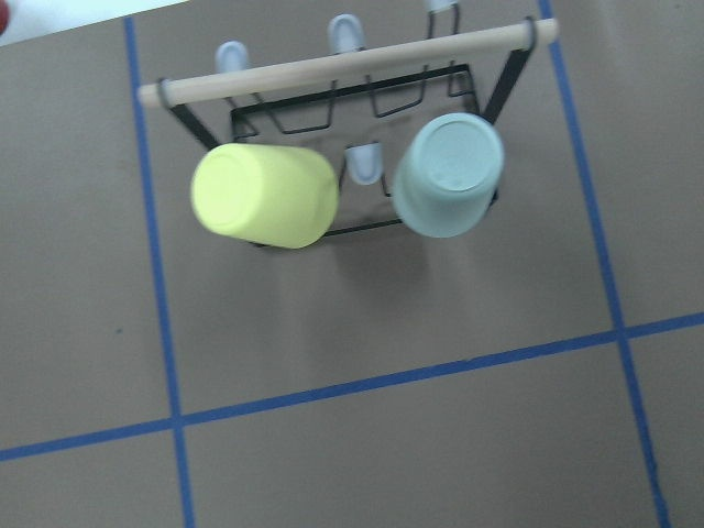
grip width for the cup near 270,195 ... 6 cm
